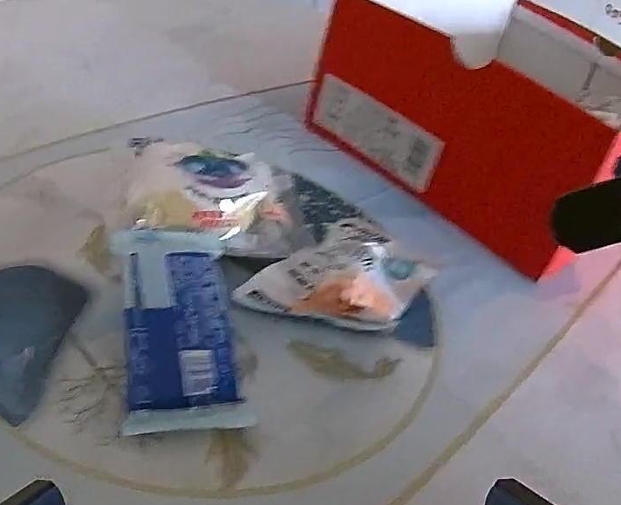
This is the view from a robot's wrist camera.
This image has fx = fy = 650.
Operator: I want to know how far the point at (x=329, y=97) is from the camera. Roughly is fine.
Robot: Estimated at 43 centimeters.
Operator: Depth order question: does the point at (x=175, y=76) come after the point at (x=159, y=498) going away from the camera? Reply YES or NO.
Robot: YES
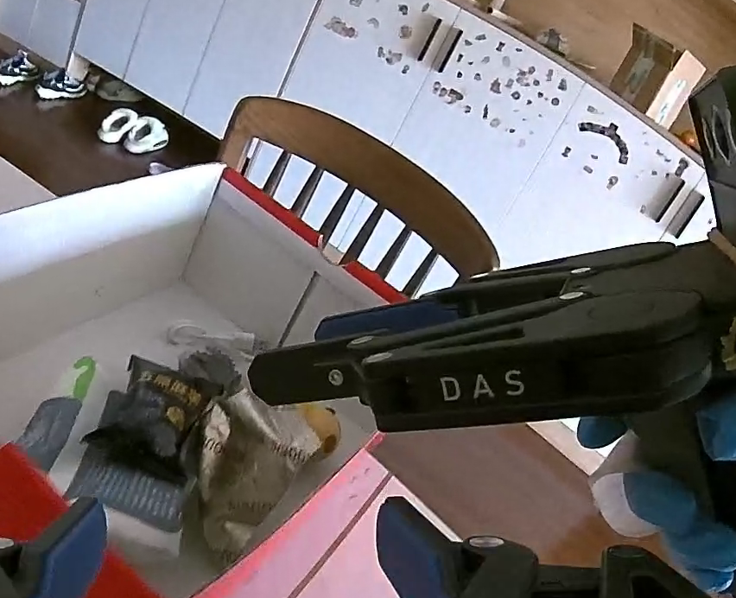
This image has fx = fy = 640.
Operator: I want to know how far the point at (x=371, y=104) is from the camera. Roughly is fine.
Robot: Estimated at 184 centimeters.
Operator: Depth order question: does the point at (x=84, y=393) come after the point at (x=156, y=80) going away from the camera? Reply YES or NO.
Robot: NO
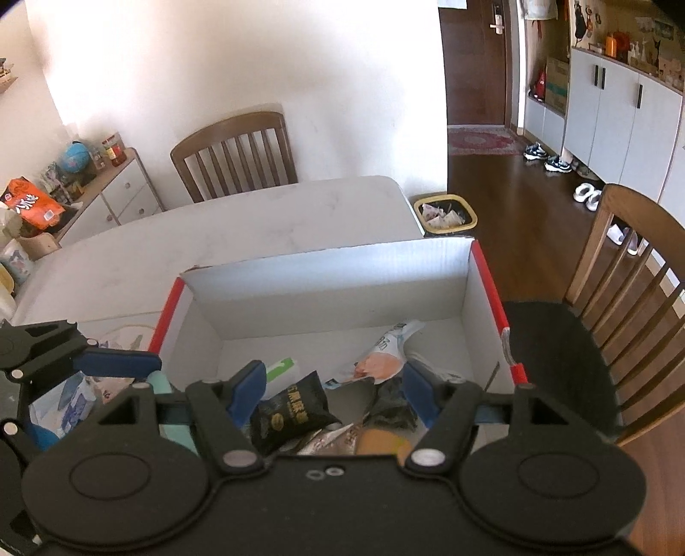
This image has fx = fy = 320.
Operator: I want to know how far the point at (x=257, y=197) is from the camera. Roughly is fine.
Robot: Estimated at 55 centimeters.
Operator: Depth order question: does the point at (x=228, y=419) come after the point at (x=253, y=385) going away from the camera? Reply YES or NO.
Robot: NO
